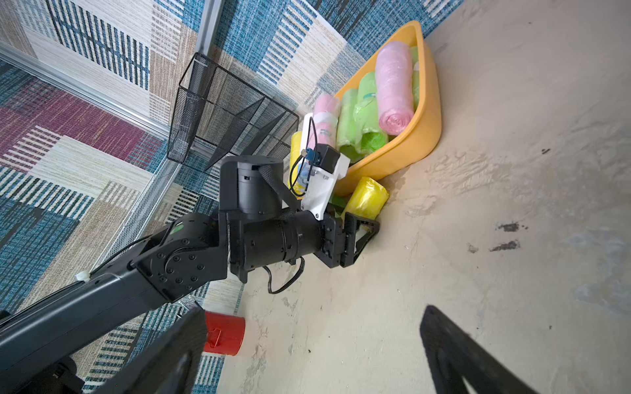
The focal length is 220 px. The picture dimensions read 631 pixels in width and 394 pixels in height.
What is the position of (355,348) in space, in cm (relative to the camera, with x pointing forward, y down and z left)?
(30.6, 19.7, -6.0)

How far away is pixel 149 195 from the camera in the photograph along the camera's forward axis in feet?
2.41

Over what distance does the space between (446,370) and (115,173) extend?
0.95m

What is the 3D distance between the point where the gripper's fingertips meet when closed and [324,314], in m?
0.32

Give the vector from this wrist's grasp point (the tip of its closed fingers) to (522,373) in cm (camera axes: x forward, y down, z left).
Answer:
(7.7, 7.9, -16.4)

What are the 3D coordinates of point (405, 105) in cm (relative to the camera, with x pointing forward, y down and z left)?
(29.2, -11.1, -12.3)

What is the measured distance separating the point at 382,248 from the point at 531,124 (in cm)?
21.7

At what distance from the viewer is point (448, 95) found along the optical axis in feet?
1.10

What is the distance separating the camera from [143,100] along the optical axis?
74.6cm

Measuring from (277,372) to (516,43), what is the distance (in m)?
0.62

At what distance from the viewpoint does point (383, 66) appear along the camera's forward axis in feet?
1.10

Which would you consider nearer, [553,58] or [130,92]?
[553,58]

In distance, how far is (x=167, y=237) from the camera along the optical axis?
252 mm

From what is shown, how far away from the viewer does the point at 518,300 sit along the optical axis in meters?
0.19

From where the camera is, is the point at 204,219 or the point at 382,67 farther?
the point at 382,67

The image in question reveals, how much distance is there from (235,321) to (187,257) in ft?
1.59

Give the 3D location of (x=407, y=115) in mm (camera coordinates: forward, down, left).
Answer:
(296, -100, -128)

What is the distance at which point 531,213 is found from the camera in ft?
0.68

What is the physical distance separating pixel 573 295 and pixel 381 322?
18.2cm

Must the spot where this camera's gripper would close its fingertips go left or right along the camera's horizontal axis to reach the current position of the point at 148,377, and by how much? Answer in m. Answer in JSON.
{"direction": "left", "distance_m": 0.048}

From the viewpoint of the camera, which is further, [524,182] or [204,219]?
[204,219]

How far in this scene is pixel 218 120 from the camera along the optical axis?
77.8 centimetres

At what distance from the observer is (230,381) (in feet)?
1.89

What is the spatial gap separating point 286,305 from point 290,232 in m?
0.28

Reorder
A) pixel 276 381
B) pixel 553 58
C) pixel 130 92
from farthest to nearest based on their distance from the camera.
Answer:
1. pixel 130 92
2. pixel 276 381
3. pixel 553 58

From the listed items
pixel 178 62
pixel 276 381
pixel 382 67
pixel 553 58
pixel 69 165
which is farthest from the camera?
pixel 69 165

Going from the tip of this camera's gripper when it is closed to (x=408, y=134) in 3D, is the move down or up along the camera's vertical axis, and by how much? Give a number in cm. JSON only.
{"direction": "up", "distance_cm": 12.2}
